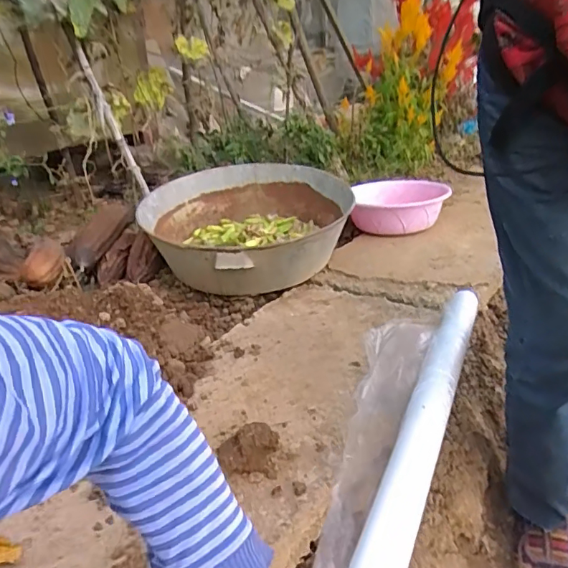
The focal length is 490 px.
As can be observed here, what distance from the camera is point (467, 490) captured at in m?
0.840

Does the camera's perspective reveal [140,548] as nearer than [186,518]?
No

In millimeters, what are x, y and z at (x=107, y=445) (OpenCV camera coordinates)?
(-113, 104, 314)

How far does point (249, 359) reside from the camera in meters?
1.089

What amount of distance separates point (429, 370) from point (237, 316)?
66.8 centimetres

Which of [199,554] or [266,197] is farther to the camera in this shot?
[266,197]

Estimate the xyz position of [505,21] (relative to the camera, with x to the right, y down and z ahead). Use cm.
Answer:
(29.1, -34.5, 64.5)

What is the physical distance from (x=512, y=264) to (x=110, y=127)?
56.88 inches

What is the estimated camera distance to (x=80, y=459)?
0.303 m

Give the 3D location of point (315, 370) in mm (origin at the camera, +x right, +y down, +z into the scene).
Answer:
(67, 182, 1036)

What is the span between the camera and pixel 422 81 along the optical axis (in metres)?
2.343

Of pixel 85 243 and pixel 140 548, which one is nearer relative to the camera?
pixel 140 548

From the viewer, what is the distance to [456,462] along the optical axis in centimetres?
87.0

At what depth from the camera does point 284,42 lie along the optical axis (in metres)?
2.453

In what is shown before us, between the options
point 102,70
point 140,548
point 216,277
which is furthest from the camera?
point 102,70

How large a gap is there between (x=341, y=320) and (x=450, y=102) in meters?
1.768

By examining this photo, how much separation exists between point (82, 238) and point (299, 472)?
4.133 ft

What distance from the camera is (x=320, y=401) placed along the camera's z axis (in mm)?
936

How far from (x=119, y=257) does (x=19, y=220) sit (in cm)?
98.8

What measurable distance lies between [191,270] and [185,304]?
9.8 cm

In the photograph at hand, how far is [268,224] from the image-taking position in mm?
1743

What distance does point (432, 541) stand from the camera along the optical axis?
76.5 cm

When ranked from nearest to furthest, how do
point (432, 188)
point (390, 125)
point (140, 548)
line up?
point (140, 548) → point (432, 188) → point (390, 125)
